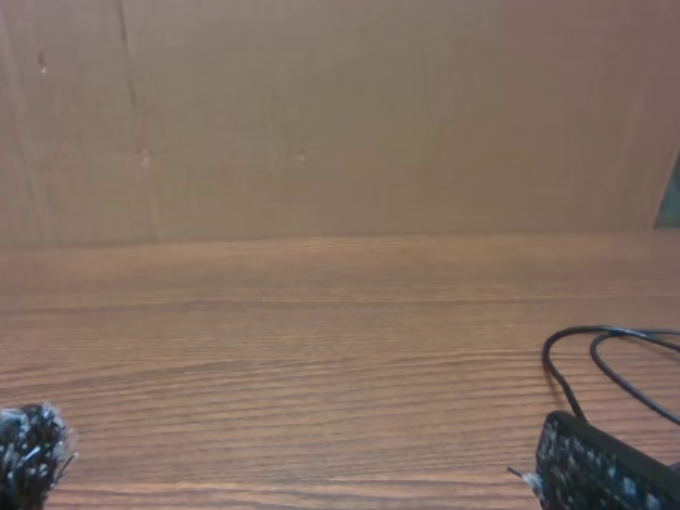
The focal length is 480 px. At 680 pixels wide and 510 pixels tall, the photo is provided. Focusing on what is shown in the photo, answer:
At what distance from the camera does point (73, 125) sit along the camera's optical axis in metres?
0.557

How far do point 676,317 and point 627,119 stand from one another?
26.4 centimetres

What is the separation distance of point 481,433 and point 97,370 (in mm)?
304

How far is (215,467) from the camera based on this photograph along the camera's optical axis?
0.996ft

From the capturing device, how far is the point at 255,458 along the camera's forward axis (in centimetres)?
31.2

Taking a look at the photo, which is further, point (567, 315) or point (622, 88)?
point (622, 88)

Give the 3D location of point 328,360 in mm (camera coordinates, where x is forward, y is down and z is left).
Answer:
(406, 89, 11)

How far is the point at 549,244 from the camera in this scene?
0.623m

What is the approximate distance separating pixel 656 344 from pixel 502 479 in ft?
0.744

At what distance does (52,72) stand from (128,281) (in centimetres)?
25.9

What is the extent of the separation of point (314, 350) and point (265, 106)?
306 millimetres

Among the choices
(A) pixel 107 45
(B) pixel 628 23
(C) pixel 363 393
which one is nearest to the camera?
(C) pixel 363 393

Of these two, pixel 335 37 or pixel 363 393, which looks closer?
pixel 363 393

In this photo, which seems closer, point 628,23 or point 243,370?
point 243,370

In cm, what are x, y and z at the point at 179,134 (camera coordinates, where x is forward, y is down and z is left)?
(57.2, -14.6, 19.5)

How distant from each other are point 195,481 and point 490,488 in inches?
7.14

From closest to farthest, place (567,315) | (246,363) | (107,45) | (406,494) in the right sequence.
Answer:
(406,494) → (246,363) → (567,315) → (107,45)

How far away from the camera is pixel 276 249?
608mm

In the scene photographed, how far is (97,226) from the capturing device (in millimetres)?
610

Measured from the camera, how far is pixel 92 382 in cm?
37.4

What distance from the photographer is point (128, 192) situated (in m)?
0.596

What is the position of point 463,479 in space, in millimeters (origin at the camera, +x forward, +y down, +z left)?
(303, 139, -76)

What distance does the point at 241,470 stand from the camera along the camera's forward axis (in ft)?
0.995
